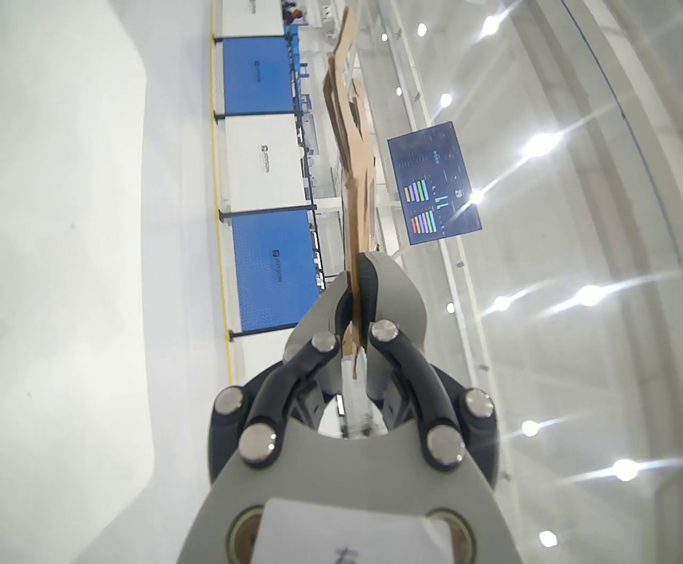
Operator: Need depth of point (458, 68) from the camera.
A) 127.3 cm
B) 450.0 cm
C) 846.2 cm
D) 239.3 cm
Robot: B)
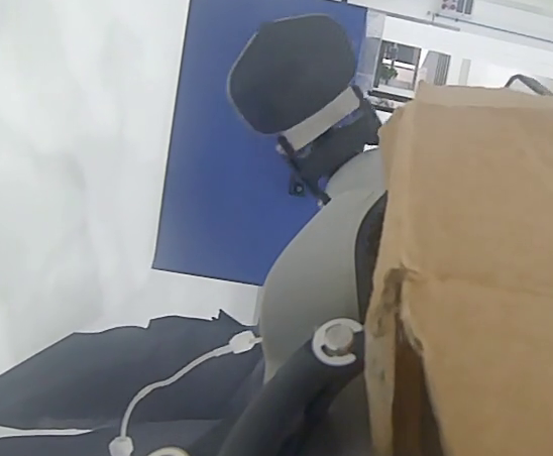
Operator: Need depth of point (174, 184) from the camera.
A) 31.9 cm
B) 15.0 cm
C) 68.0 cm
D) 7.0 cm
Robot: C)
